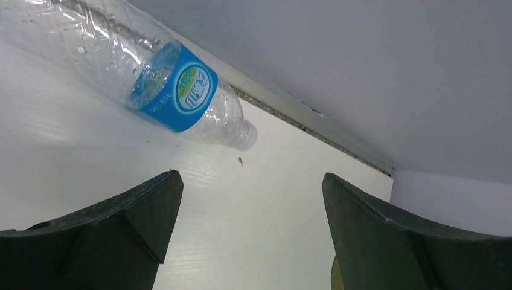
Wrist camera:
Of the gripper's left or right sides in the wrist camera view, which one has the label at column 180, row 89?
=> Left.
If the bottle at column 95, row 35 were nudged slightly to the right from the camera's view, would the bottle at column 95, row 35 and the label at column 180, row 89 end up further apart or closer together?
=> Closer together.
